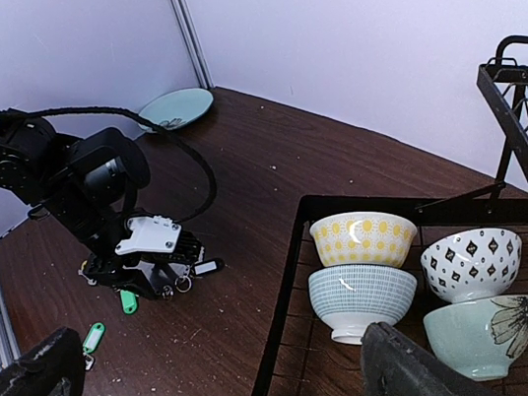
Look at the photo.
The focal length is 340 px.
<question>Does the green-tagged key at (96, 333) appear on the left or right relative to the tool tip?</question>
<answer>Easy: left.</answer>
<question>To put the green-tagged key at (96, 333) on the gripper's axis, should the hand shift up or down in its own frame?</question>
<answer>Move the gripper down.</answer>
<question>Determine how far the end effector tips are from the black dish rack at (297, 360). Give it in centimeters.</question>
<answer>The gap is 29 cm.</answer>
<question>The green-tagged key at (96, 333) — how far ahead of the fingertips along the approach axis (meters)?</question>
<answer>Approx. 0.22 m.</answer>
